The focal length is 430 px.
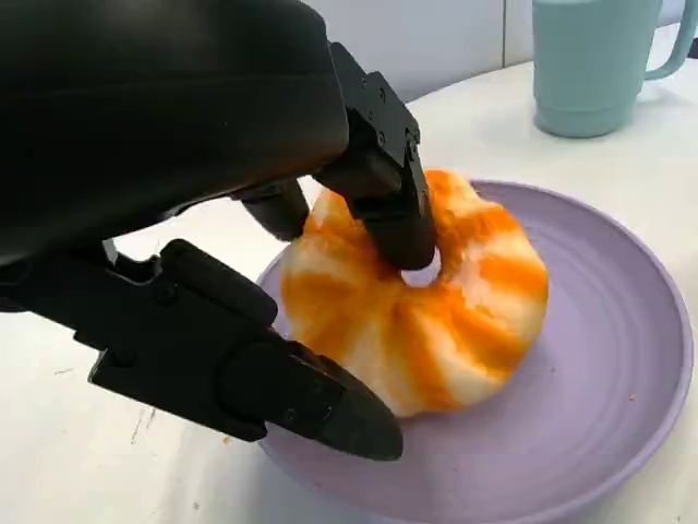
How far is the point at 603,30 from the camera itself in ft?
0.895

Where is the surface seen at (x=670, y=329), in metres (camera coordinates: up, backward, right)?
(-0.027, -0.175, 0.130)

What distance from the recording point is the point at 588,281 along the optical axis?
0.713ft

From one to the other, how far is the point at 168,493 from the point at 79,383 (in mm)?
110

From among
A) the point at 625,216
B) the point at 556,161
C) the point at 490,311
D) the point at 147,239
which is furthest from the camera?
the point at 147,239

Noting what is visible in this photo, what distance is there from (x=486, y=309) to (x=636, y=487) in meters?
0.087

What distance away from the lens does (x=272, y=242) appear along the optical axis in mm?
328

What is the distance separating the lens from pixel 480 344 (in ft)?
0.492

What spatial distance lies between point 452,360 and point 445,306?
20 millimetres

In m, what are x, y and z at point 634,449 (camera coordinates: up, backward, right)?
(-0.063, -0.144, 0.094)

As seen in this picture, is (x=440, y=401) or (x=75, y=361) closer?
(x=440, y=401)

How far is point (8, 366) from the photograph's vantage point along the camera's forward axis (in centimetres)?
28.6

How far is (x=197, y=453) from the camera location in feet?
0.675

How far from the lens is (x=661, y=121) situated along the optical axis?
0.326m

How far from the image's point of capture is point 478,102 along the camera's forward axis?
0.417 metres

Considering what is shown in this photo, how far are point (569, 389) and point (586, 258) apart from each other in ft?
0.247

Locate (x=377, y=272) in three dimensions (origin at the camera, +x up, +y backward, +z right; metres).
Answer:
(-0.003, -0.164, 0.009)

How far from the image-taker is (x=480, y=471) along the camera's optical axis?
0.547 ft

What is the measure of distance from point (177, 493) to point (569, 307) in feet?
0.676

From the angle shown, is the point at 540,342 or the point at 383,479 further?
the point at 540,342

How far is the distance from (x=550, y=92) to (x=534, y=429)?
0.257 metres

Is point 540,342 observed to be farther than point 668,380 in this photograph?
Yes

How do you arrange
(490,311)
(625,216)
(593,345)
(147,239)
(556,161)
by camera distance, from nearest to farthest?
1. (490,311)
2. (593,345)
3. (625,216)
4. (556,161)
5. (147,239)
